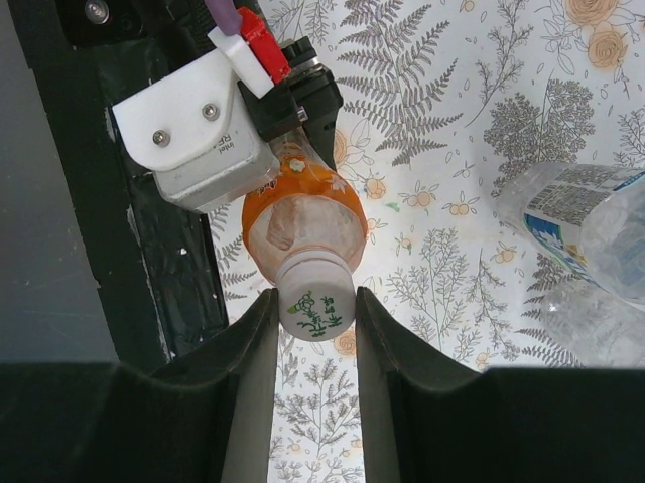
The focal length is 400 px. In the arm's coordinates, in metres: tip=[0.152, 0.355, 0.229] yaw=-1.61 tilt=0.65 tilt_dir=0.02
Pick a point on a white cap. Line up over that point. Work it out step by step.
White cap: at (315, 310)
Going straight down, the gripper lands at: (319, 296)
Gap right in the picture ≈ -0.001 m
Gap up in the picture ≈ -0.002 m
Picture right, in the arm's axes = (cos(yaw), sin(yaw)) = (cos(-1.61), sin(-1.61)) = (-0.039, -0.999)
Picture up, in the arm's axes = (-sin(yaw), cos(yaw)) = (0.999, -0.039)
Move = gap right × picture right + gap up × picture up = -0.001 × (-0.039, -0.999) + (-0.002) × (0.999, -0.039) = (-0.002, 0.001) m
Goal = tip + move = (0.152, 0.355) + (-0.002, 0.001) = (0.150, 0.356) m
Distance to move = √((-0.002)² + 0.001²) = 0.002 m
Lined up to begin with (within 0.02 m)? 0.002 < 0.02, so yes
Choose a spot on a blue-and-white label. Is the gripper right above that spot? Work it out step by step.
Blue-and-white label: at (579, 206)
Going straight down, the gripper lands at: (319, 296)
Gap right in the picture ≈ 0.144 m
Gap up in the picture ≈ 0.025 m
Picture right, in the arm's axes = (cos(yaw), sin(yaw)) = (cos(-1.61), sin(-1.61)) = (-0.039, -0.999)
Picture up, in the arm's axes = (-sin(yaw), cos(yaw)) = (0.999, -0.039)
Move = gap right × picture right + gap up × picture up = 0.144 × (-0.039, -0.999) + 0.025 × (0.999, -0.039) = (0.019, -0.145) m
Goal = tip + move = (0.152, 0.355) + (0.019, -0.145) = (0.171, 0.210) m
Distance to move = √(0.019² + (-0.145)²) = 0.146 m
Lined up (within 0.02 m)? 0.146 ≥ 0.02, so no
